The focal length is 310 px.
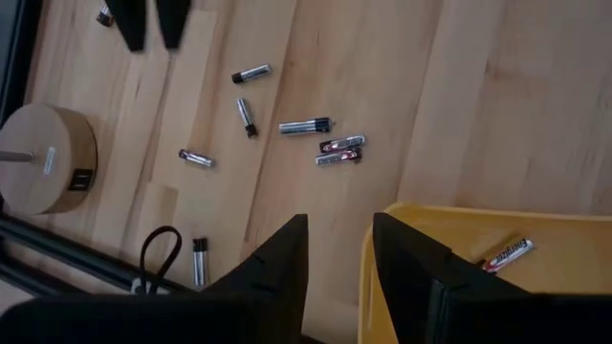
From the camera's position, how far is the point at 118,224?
14.69 inches

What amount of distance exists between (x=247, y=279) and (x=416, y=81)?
0.261 metres

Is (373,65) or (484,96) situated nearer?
(484,96)

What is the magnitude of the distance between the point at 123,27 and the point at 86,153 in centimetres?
25.0

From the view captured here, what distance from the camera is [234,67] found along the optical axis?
0.333 m

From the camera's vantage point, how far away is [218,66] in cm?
33.9

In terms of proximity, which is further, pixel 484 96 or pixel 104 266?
pixel 104 266

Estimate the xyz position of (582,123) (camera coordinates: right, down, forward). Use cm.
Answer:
(21.3, -4.0, 23.7)

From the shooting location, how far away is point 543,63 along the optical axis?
0.246 metres

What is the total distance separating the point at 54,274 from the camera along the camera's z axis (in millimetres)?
392

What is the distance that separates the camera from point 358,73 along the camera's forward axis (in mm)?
292

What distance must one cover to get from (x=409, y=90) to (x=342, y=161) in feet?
0.288

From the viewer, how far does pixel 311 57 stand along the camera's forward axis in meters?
0.307

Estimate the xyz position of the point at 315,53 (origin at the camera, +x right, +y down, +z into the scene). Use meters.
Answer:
(0.007, -0.120, 0.305)

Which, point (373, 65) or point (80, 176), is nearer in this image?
point (373, 65)

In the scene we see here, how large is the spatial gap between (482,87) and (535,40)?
0.053 m

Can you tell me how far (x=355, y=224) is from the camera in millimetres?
287
